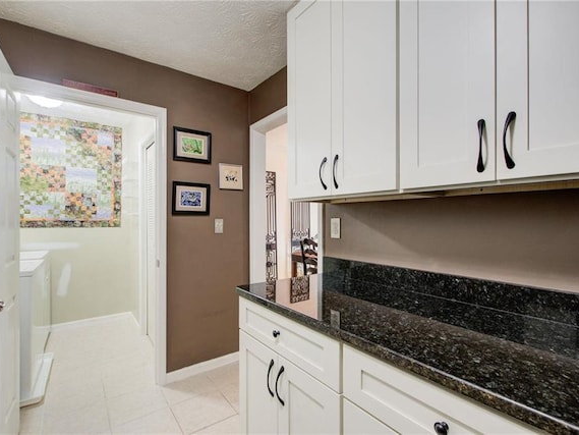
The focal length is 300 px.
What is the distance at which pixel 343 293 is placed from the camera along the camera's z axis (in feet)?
4.49

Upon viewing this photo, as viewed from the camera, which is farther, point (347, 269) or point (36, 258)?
point (36, 258)

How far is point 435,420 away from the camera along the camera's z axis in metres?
0.70

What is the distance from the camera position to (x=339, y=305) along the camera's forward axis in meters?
1.20

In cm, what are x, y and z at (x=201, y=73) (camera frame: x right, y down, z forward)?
(-69, -113, 235)

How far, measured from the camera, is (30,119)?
315 cm

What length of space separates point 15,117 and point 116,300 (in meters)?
2.58

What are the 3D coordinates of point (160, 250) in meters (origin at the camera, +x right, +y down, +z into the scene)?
(-0.96, 0.24, 2.22)

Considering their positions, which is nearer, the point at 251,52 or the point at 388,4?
the point at 388,4

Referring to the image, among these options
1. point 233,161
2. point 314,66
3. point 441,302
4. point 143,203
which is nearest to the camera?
point 441,302

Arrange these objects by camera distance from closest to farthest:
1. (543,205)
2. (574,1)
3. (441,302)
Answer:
(574,1)
(543,205)
(441,302)

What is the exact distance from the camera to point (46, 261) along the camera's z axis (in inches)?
112

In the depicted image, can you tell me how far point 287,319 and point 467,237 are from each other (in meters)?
0.79

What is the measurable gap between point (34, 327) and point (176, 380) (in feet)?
3.48

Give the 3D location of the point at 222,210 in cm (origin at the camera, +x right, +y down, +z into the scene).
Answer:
(-57, -6, 253)

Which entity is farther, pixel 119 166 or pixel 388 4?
pixel 119 166

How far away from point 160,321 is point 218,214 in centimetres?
92

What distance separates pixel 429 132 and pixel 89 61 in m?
2.14

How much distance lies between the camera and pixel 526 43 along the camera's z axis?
0.80 meters

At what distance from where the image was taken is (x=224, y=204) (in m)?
2.54

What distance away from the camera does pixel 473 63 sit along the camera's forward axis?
35.5 inches

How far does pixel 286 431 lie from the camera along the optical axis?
1140 mm

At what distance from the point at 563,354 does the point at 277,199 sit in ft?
15.2
